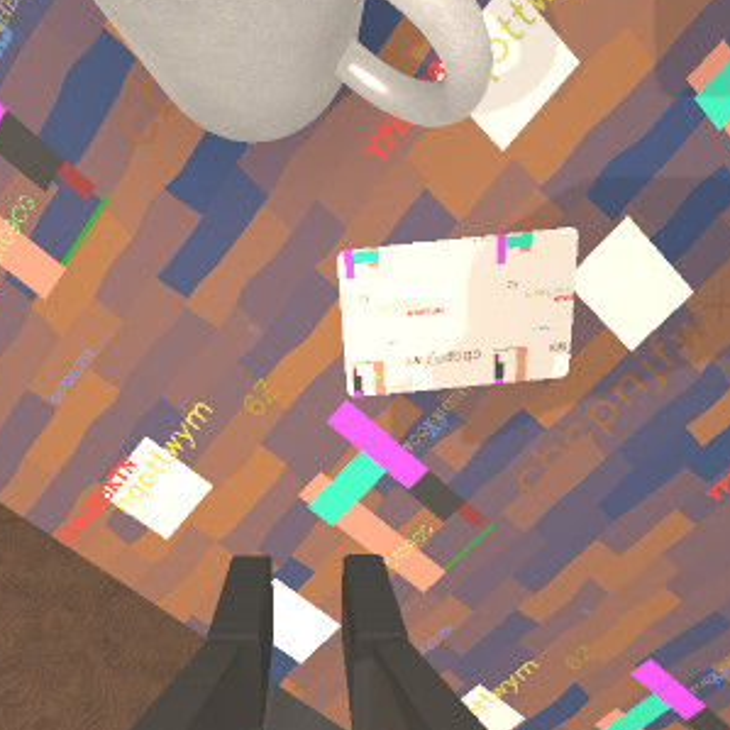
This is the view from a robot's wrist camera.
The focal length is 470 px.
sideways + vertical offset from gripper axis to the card right by 5.6 cm and up by 7.1 cm
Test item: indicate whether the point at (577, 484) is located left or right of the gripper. right
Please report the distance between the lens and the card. 17.6 cm
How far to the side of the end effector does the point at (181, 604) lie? left by 5.8 cm
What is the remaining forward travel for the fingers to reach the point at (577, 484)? 8.2 cm
